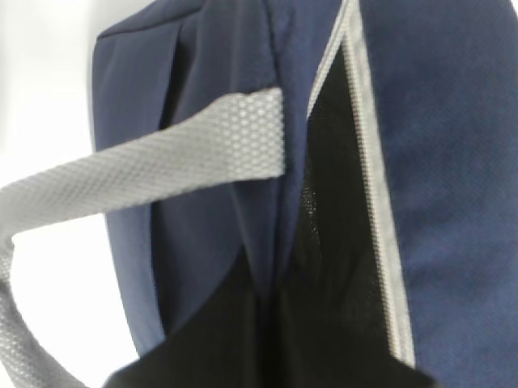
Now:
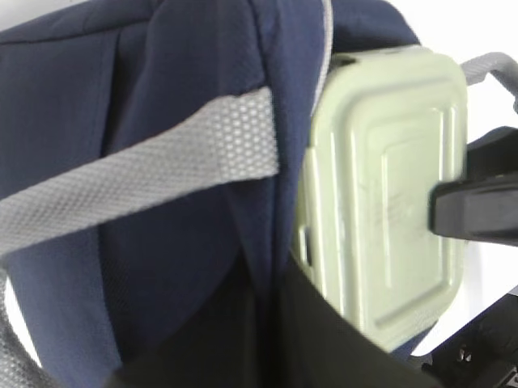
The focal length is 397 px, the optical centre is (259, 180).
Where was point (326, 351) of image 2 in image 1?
on the gripper
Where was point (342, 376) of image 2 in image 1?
on the gripper
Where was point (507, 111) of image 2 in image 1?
out of view
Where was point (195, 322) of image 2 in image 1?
on the gripper
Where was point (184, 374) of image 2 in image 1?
on the gripper
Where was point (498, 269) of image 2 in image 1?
out of view
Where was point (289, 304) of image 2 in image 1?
on the gripper
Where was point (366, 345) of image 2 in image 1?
on the gripper
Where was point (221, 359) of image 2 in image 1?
on the gripper
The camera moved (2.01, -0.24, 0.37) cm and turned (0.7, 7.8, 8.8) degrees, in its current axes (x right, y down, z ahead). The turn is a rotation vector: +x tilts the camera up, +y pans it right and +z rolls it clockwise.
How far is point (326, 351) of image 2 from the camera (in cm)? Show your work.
In image 1: it moves with the camera, so can't triangulate
Estimated depth ≈ 6.6 cm
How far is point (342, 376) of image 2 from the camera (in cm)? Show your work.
In image 1: it moves with the camera, so can't triangulate
Estimated depth ≈ 5.7 cm
